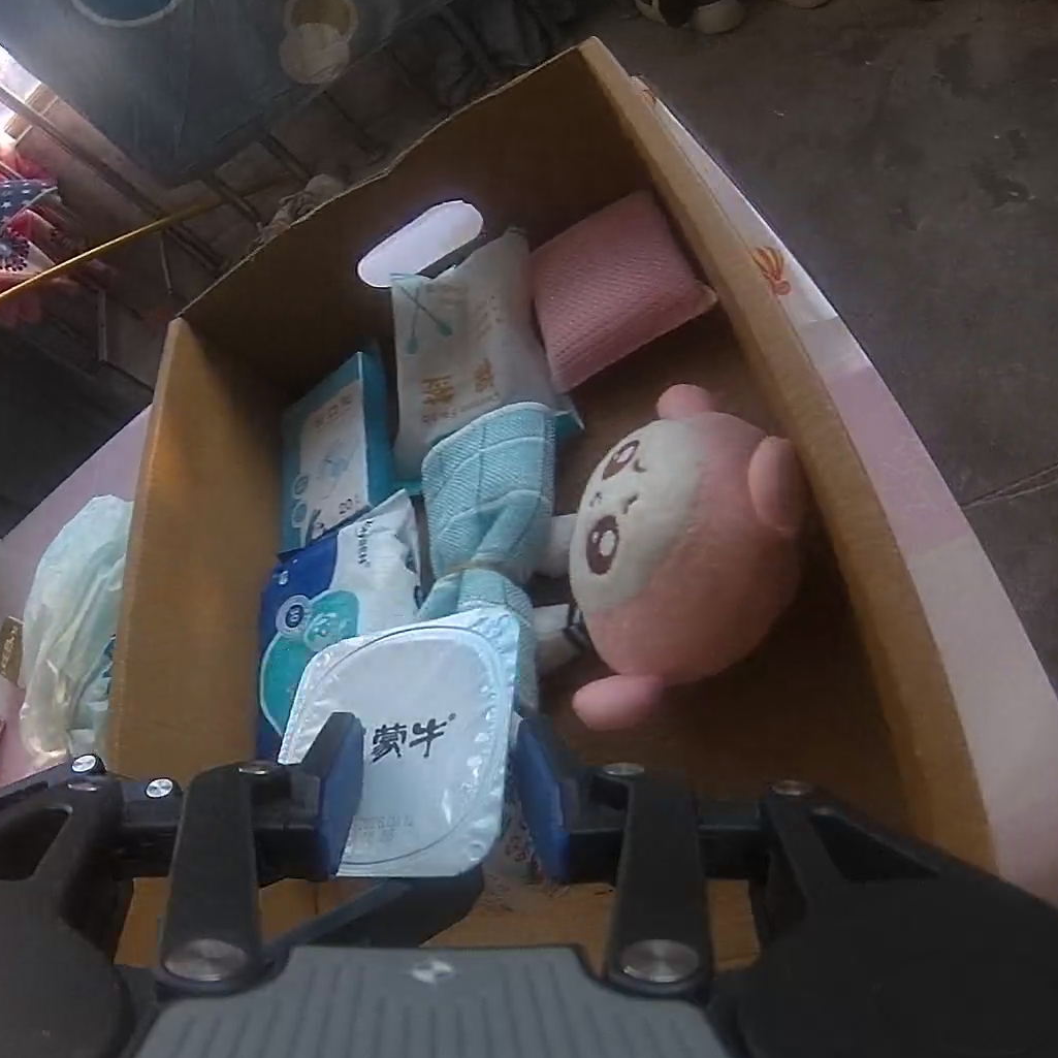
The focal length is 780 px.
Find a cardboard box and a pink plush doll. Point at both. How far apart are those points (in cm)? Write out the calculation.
Cardboard box: at (842, 704), depth ≈ 24.1 cm
Pink plush doll: at (681, 532), depth ≈ 23.0 cm
Difference across the image ≈ 8.9 cm
Depth difference = 24.1 - 23.0 = 1.1 cm
Distance = √(difference across the image² + depth difference²) = √(8.9² + 1.1²) = 9.0 cm
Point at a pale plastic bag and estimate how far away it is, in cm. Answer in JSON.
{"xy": [73, 601], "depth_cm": 41.3}
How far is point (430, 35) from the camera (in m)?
1.252
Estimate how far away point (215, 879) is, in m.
0.069
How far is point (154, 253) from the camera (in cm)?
156.6
